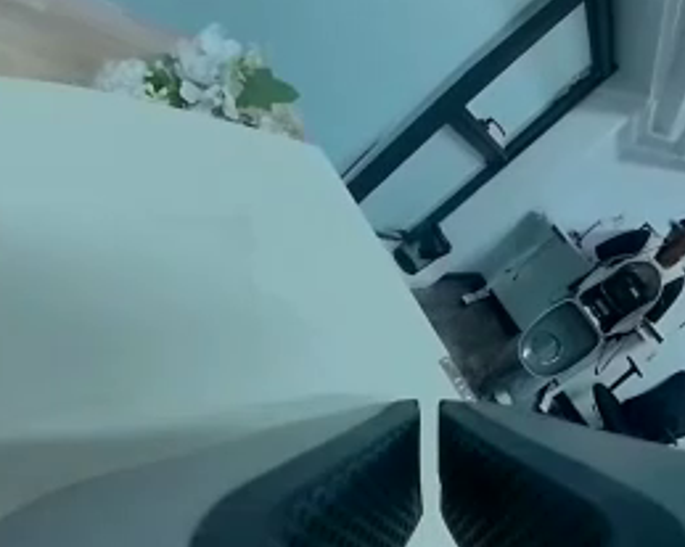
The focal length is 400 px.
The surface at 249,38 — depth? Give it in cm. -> Roughly 89.9 centimeters
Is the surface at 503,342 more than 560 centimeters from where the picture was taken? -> No
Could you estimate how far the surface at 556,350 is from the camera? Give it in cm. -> Roughly 195.1 centimeters
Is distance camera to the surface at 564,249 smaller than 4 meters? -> Yes
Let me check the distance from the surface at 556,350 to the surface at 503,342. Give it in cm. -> Roughly 84.8 centimeters
